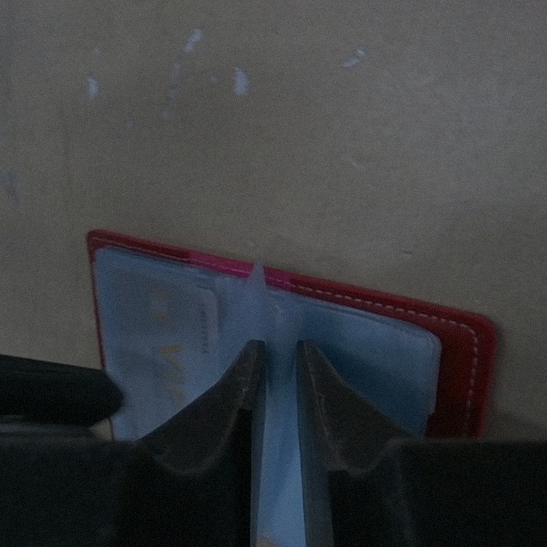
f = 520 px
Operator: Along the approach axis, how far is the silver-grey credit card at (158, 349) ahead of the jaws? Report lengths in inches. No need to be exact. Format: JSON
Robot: {"estimate_in": 1}
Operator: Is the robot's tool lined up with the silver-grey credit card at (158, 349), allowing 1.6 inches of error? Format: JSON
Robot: {"estimate": false}
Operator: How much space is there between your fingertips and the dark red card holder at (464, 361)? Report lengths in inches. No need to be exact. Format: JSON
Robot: {"estimate_in": 2}
